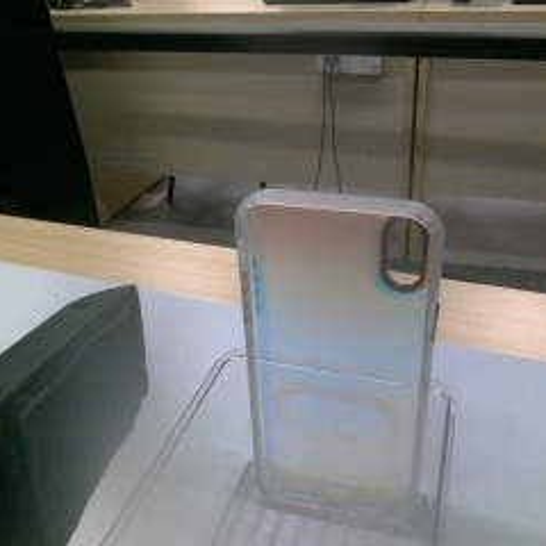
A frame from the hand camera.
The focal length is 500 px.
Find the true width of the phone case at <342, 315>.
~7.5 centimetres
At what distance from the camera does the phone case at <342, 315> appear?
~19.0 centimetres
